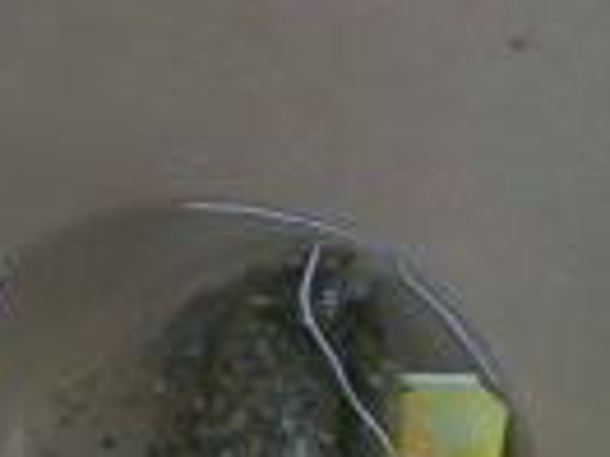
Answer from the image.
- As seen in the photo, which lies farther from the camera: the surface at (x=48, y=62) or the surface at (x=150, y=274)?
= surface at (x=150, y=274)
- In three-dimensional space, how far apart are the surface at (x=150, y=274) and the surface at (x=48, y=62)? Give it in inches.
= 1.3
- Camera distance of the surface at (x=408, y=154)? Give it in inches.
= 4.3
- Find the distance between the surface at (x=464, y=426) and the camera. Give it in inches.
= 4.1
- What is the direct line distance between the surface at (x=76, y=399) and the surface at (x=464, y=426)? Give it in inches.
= 1.6
